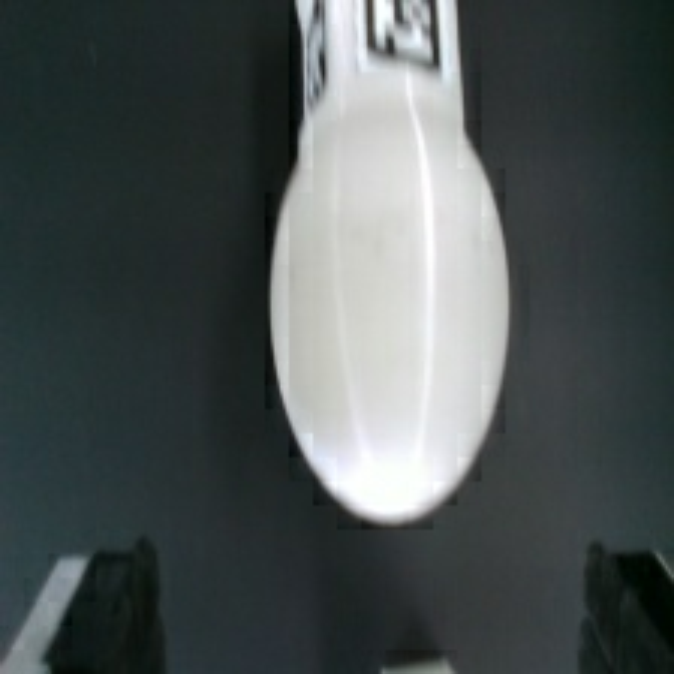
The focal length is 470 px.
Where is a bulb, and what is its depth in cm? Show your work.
Position in the image: (389, 269)
Edges: (275, 261), (503, 261)
Size in the image = 503 - 275 = 228 px
Actual size ~ 5.2 cm
Depth = focal length * actual size / size in the image = 470 * 5.2 / 228 = 10.7 cm
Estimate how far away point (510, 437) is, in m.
0.155
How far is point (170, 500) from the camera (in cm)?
14.7
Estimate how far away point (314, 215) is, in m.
0.103
